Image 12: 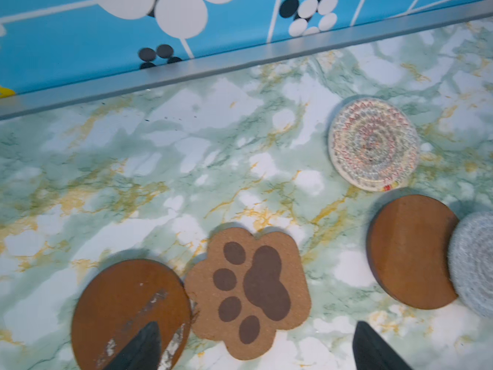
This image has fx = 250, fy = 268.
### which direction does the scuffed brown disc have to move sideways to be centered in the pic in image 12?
Left

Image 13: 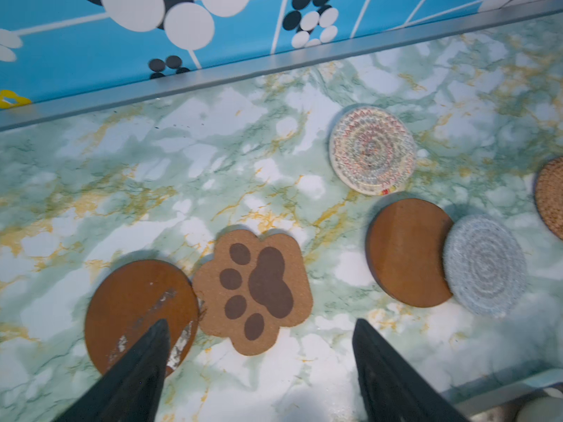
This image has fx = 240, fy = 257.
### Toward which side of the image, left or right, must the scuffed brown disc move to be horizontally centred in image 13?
Left

